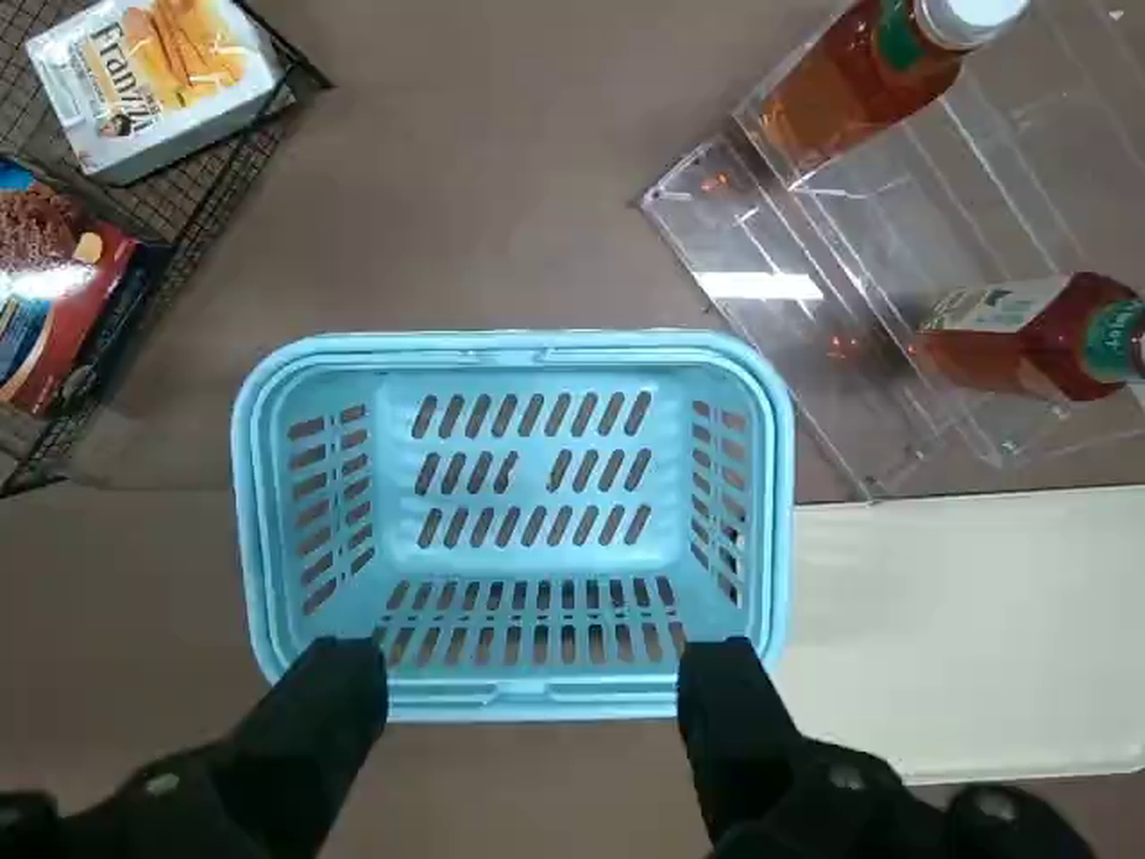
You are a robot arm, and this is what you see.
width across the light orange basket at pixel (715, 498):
no light orange basket in this image
